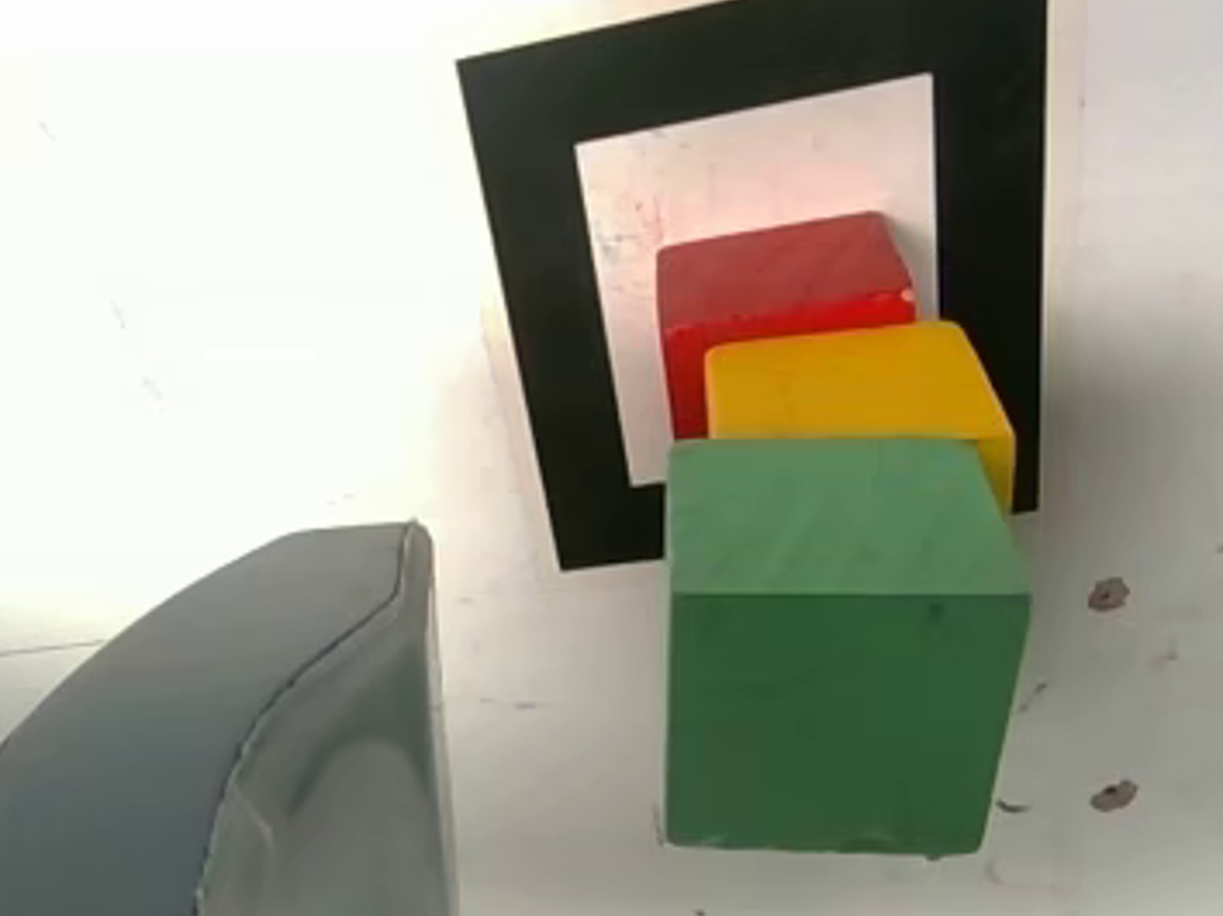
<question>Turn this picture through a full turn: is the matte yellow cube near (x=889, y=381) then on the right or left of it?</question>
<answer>Right</answer>
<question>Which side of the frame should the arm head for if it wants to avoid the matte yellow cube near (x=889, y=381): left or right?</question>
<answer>Left</answer>
